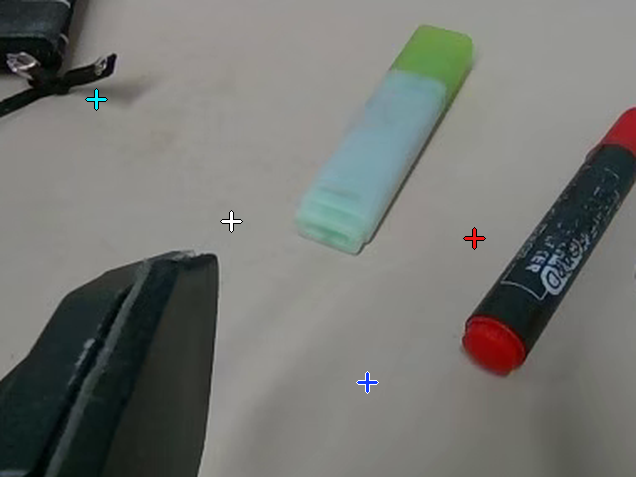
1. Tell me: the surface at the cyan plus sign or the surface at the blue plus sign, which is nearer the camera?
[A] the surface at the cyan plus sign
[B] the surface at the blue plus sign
B
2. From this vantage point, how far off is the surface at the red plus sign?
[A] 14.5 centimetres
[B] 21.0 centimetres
B
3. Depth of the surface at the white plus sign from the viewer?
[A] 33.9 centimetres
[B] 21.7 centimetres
B
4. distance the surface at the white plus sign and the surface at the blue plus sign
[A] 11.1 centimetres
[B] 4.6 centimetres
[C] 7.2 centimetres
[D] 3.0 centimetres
C
